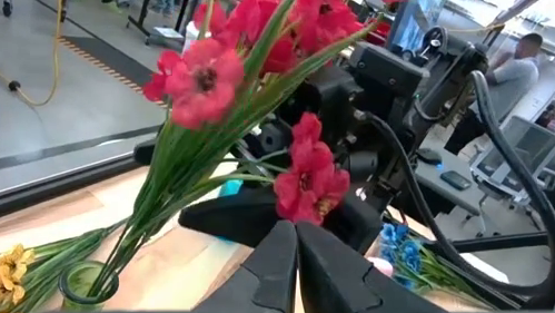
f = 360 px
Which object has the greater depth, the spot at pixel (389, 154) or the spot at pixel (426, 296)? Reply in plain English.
The spot at pixel (426, 296) is the more distant one.
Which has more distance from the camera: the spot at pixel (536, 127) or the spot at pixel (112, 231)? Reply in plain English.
The spot at pixel (536, 127) is the farther one.
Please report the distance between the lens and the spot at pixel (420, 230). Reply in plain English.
I'd say 838 mm.
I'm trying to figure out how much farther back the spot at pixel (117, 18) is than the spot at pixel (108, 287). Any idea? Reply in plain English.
About 4423 mm further away.
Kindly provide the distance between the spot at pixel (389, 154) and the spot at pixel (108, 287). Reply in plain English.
It's about 245 mm.
